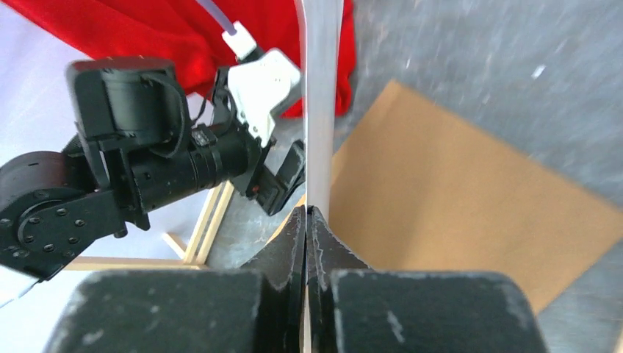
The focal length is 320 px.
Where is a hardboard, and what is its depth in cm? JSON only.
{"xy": [447, 204], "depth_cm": 36.6}
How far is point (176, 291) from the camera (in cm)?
3.2
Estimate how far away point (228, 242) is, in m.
0.59
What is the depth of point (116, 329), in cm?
3.0
